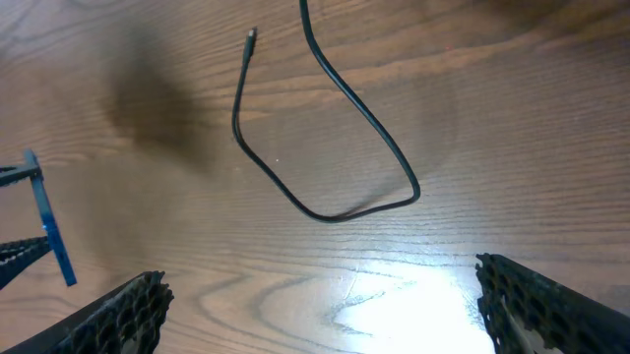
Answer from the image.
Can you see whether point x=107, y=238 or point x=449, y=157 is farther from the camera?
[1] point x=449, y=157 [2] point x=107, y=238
2
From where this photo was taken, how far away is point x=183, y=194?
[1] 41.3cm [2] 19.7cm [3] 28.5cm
1
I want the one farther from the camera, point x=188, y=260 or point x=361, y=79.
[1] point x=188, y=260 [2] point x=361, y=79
1
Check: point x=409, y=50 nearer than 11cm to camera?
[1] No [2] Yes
1
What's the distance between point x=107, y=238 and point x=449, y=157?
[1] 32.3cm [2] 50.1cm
2
